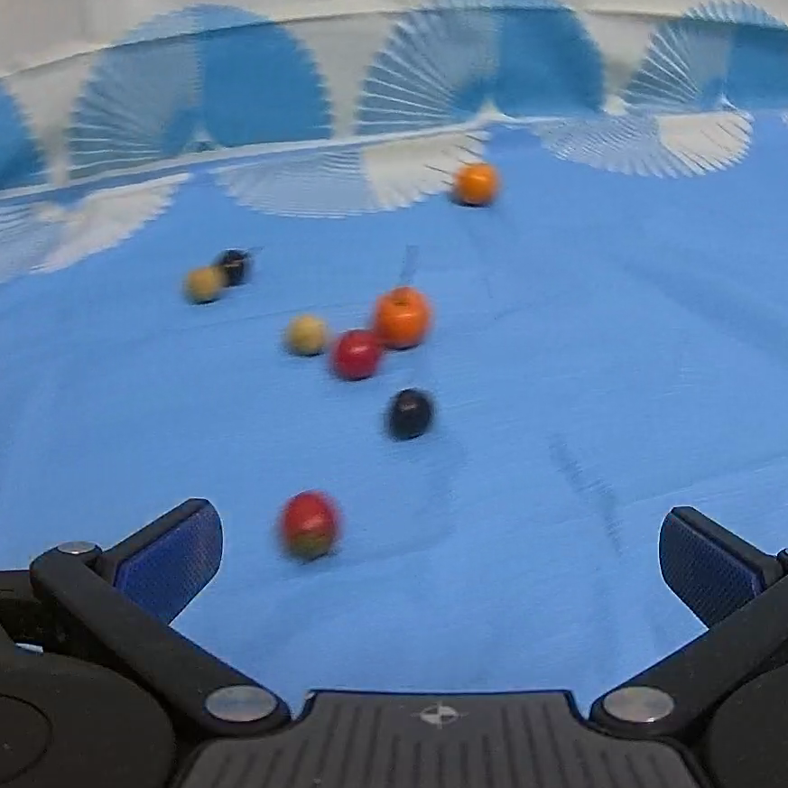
**Suppose you stand behind the camera facing the same way. Which shoulder, right or left, is the blue cloth @ [719, 378] farther from?
Options: left | right**
left

**Which thirds line could the blue cloth @ [719, 378] reach without crossing the centre of the frame: right or left?
Options: right | left**
right

